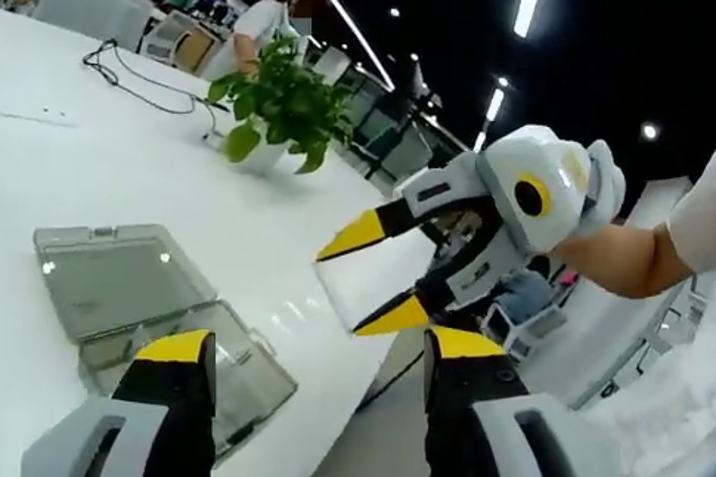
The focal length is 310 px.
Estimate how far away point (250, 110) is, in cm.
64.4
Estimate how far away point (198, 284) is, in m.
0.297
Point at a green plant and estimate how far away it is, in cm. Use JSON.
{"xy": [285, 95], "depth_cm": 64.9}
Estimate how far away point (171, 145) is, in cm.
57.1
